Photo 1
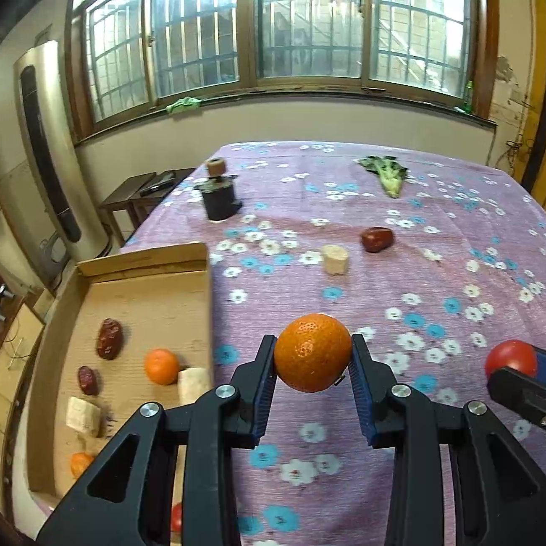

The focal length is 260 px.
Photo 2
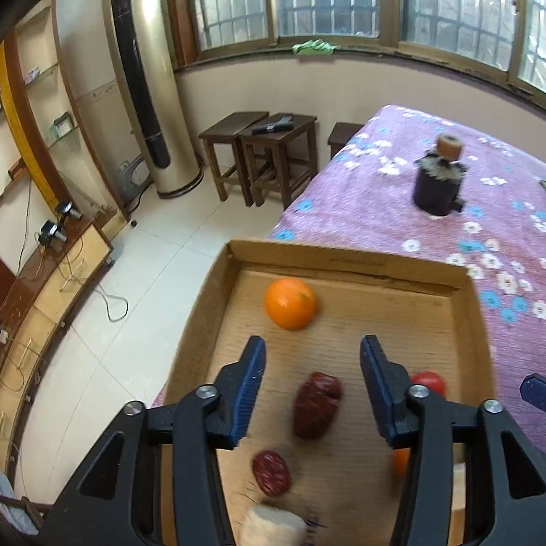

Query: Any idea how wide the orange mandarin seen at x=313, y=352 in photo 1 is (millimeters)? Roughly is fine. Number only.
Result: 31
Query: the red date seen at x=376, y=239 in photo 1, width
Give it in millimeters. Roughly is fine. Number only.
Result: 32
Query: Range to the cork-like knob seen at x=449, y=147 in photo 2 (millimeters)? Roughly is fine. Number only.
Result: 233
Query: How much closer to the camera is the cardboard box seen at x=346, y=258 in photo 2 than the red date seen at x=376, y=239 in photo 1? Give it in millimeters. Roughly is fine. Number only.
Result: 120
